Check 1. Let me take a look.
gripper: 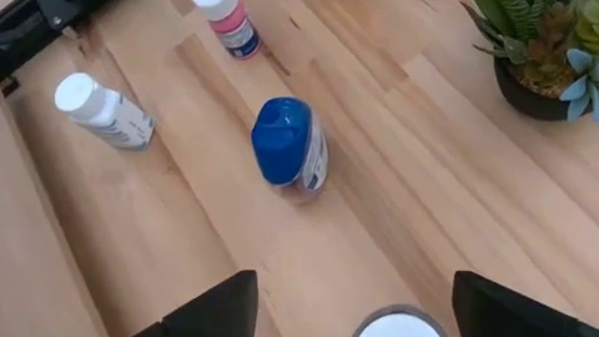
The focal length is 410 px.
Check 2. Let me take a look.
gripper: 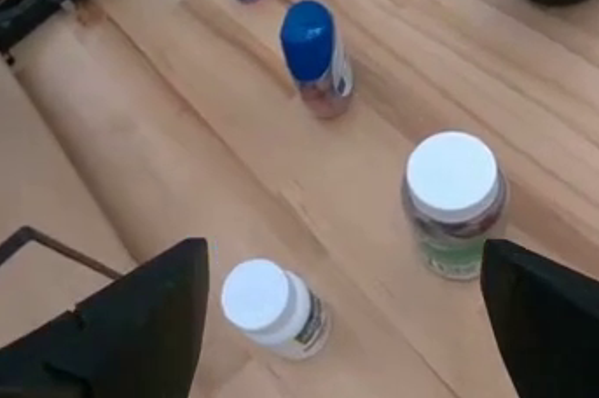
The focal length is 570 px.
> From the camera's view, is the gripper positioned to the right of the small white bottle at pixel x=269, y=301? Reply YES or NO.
YES
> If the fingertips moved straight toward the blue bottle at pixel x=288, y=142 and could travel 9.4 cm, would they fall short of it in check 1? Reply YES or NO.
YES
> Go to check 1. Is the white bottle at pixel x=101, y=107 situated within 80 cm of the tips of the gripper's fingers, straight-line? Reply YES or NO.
YES
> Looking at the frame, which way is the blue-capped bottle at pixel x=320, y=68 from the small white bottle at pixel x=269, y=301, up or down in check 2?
Up
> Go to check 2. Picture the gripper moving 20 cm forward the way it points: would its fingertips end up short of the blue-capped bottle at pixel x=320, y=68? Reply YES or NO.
YES
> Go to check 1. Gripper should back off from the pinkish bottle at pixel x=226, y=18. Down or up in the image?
Down
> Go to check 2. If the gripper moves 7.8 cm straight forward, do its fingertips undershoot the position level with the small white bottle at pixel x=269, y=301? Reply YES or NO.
YES
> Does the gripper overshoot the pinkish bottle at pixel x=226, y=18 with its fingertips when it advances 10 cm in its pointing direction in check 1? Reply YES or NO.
NO
